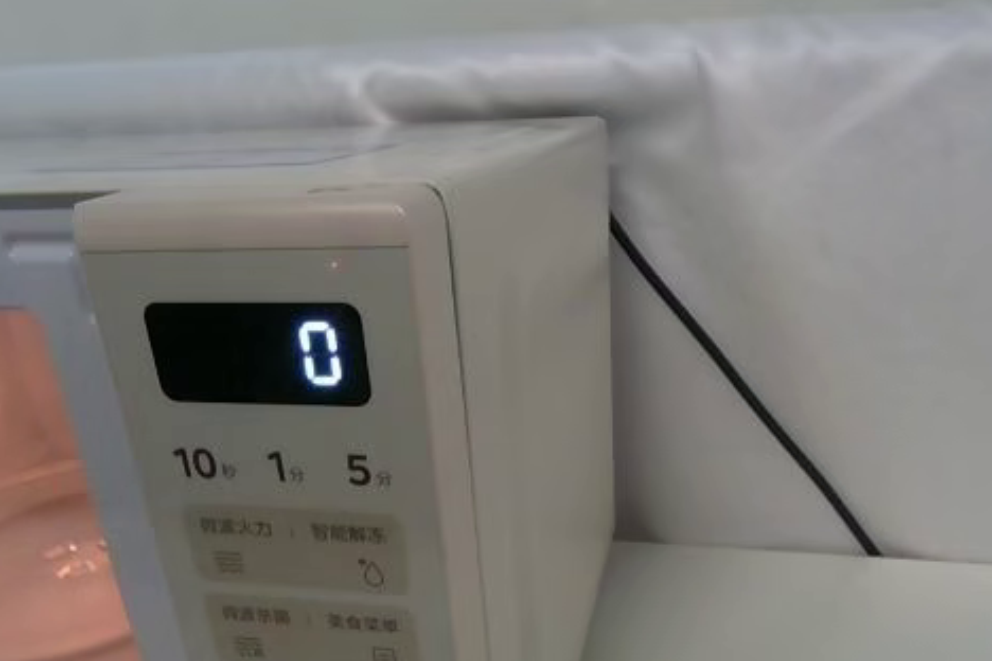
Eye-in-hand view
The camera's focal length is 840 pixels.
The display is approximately 0.9 inches in width.
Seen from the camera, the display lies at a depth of 7.3 inches.
